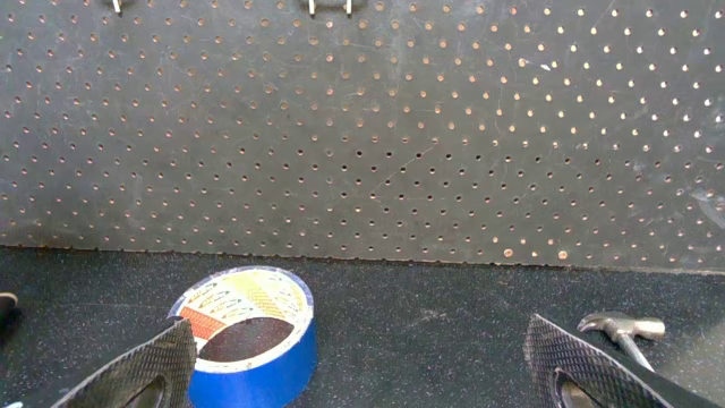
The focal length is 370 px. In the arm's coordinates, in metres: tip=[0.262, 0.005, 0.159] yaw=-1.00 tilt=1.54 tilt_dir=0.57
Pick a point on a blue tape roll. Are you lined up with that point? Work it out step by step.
Blue tape roll: at (245, 329)
Spot straight below the gripper: below the image
Gap right in the image ≈ -0.087 m
Gap up in the image ≈ 0.127 m
Image right, in the arm's axes = (cos(yaw), sin(yaw)) = (cos(-1.00), sin(-1.00)) = (0.540, -0.841)
Image up, in the arm's axes = (-sin(yaw), cos(yaw)) = (0.841, 0.540)
Move = gap right * image right + gap up * image up = -0.087 * (0.540, -0.841) + 0.127 * (0.841, 0.540) = (0.060, 0.142) m
New position = tip + move = (0.262, 0.005) + (0.060, 0.142) = (0.322, 0.147) m
Length of the move = sqrt(0.060^2 + 0.142^2) = 0.154 m
Lined up (within 0.02 m)? 0.154 >= 0.02, so no
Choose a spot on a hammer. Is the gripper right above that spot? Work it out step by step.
Hammer: at (619, 329)
Spot straight below the gripper: below the image
Gap right in the image ≈ 0.189 m
Gap up in the image ≈ 0.119 m
Image right, in the arm's axes = (cos(yaw), sin(yaw)) = (cos(-1.00), sin(-1.00)) = (0.540, -0.841)
Image up, in the arm's axes = (-sin(yaw), cos(yaw)) = (0.841, 0.540)
Move = gap right * image right + gap up * image up = 0.189 * (0.540, -0.841) + 0.119 * (0.841, 0.540) = (0.202, -0.095) m
New position = tip + move = (0.262, 0.005) + (0.202, -0.095) = (0.464, -0.090) m
Length of the move = sqrt(0.202^2 + (-0.095)^2) = 0.223 m
Lined up (within 0.02 m)? 0.223 >= 0.02, so no
